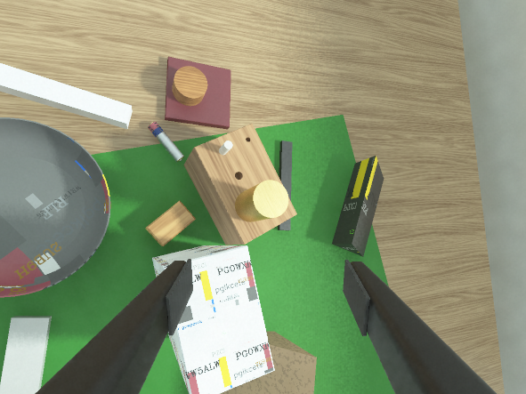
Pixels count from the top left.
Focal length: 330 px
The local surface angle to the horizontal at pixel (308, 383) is 55°.
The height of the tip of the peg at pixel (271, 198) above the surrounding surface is 0.05 m.
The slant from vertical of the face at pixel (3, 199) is 90°.
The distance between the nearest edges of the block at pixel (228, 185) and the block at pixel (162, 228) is 0.02 m.
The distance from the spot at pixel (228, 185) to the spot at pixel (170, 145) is 0.09 m.
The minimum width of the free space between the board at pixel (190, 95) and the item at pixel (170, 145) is 0.01 m.
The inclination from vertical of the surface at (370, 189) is 52°.
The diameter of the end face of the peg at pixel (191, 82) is 0.03 m.
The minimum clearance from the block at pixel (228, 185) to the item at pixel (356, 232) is 0.09 m.
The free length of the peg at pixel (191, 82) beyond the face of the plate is 0.02 m.
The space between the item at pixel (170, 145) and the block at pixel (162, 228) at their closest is 0.04 m.
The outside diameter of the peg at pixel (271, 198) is 0.03 m.
